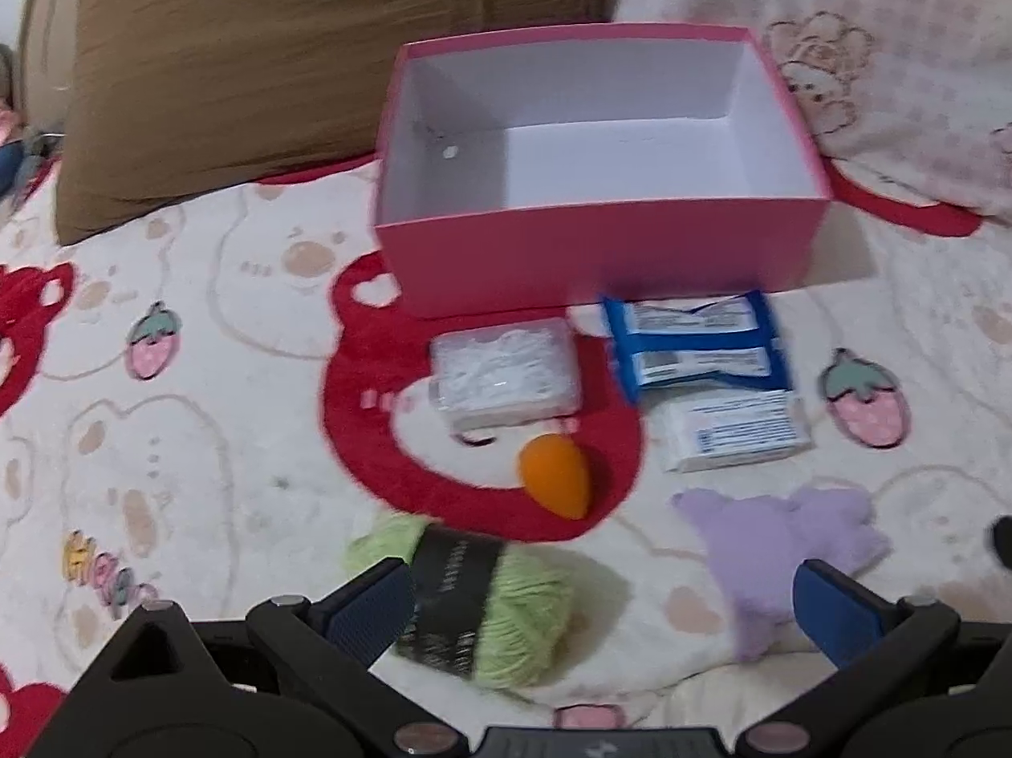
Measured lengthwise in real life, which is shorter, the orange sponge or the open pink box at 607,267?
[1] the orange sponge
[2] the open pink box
[1]
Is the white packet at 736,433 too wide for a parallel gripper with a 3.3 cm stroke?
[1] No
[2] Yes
[2]
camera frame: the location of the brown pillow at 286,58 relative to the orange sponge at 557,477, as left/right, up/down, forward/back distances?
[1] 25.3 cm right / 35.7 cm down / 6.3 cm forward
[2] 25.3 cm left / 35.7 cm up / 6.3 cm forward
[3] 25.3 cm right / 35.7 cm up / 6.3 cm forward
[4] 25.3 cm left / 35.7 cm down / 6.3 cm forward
[2]
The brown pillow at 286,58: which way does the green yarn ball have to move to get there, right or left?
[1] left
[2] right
[1]
